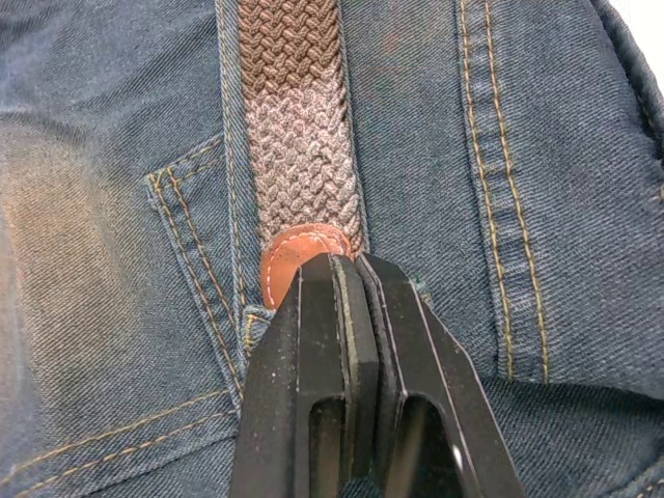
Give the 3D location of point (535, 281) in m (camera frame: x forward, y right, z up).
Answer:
(0.083, 0.042, -0.007)

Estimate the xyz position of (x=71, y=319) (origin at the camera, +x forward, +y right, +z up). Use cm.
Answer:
(12.5, -8.0, -2.2)

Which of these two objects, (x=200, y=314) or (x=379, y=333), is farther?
(x=200, y=314)

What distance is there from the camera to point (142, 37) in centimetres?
14.5

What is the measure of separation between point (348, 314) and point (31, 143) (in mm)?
152

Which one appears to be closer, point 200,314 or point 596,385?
point 596,385

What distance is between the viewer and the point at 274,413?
0.053m

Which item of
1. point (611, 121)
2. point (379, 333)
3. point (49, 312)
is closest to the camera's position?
point (379, 333)

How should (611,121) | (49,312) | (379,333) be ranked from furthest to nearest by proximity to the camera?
(49,312) → (611,121) → (379,333)

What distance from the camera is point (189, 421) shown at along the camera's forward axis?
0.106 metres

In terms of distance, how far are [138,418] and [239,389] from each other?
0.098 feet

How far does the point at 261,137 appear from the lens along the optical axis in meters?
0.113

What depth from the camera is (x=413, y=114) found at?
4.32 inches

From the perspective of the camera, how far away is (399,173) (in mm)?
106

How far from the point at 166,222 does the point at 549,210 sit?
105mm

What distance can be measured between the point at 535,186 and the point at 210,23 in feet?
0.377

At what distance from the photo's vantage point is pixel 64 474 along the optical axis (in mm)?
105

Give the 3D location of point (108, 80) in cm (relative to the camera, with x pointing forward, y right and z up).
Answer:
(14.6, -8.0, 6.0)

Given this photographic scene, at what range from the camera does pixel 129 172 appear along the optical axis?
135 mm

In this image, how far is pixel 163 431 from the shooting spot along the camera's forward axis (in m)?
0.107

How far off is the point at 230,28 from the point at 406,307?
10.5cm

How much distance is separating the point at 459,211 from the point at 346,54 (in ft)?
0.184
